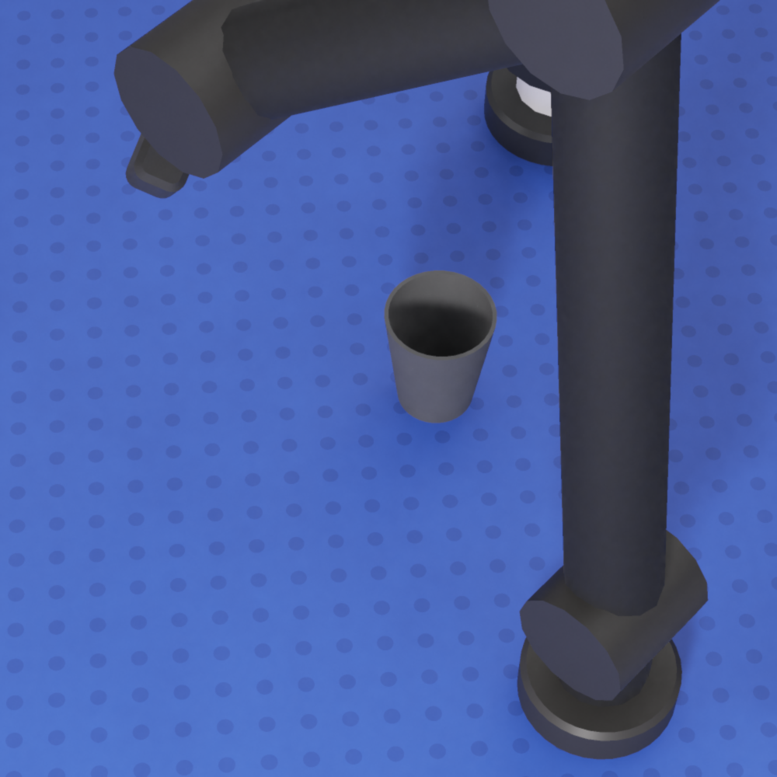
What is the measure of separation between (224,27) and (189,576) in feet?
1.651

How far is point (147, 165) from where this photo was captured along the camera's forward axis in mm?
1338

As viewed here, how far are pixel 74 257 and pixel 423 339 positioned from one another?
0.930ft

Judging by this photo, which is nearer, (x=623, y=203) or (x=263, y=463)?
(x=623, y=203)

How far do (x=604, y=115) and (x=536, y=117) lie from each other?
70.6 cm

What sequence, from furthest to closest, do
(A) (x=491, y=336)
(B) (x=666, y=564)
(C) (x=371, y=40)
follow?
(A) (x=491, y=336)
(B) (x=666, y=564)
(C) (x=371, y=40)

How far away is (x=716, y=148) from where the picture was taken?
1.808m

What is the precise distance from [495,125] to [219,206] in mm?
229

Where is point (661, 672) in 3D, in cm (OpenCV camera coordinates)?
(18.0, 18.8, 149.1)

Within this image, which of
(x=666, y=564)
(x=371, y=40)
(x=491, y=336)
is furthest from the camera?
(x=491, y=336)

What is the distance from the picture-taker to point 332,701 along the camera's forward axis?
1512 mm

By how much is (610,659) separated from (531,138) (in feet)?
1.744

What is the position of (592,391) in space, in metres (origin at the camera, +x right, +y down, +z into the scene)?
(0.111, 0.002, 1.229)

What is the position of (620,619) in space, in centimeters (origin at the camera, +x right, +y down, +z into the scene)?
(14.2, 14.2, 138.4)

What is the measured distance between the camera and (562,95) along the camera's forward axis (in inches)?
42.57

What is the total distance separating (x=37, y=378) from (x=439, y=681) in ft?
1.255

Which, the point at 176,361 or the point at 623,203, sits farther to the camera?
the point at 176,361

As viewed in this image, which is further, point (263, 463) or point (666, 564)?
point (263, 463)

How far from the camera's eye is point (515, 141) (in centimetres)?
178.1

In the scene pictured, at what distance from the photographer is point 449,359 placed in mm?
1563

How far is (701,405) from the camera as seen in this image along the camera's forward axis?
166.1 centimetres

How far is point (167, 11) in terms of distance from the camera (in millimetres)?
1882

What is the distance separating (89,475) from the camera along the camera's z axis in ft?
5.286
